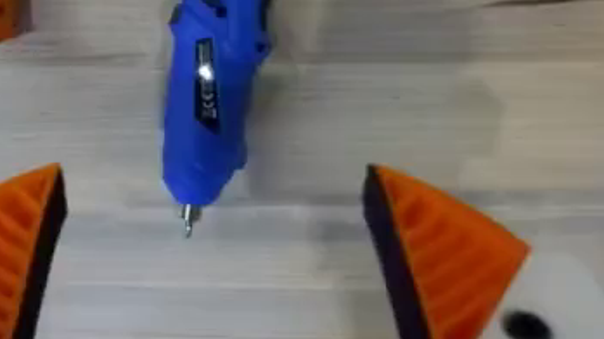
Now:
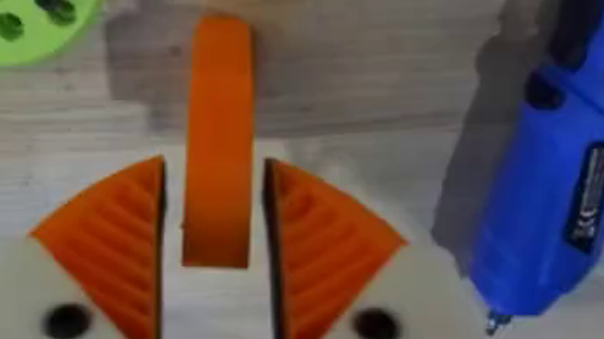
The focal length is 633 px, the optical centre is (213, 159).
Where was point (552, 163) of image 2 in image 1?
[181, 58]
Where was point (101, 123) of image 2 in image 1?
out of view
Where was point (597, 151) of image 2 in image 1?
[201, 47]
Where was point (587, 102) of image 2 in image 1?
[192, 15]
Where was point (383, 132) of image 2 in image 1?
[106, 66]
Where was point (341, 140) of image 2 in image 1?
[79, 71]
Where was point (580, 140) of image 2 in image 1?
[191, 41]
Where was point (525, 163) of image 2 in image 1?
[172, 65]
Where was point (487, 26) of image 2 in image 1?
out of view
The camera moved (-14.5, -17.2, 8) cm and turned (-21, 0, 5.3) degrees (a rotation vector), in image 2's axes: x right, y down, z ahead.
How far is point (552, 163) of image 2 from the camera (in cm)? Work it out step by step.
Same point in image 1: (181, 58)
Lens distortion: small
Corrected for the turn = (181, 58) rotated by (21, 0, -5.3) degrees = (154, -203)
Parallax in x = 154 − 552 = -398 px
Pixels from centre = 154 − 213 = -59 px
Depth = (focal length × move right − pixels from centre × move ahead) / parallax = (633 × (-14.5) − (-59) × 8) / (-398) = (-9178.5 − (-472)) / (-398) = -8706.5 / (-398) = 21.9 cm
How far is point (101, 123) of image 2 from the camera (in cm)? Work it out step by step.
Same point in image 1: out of view, so can't triangulate
Estimated depth ≈ 25.8 cm
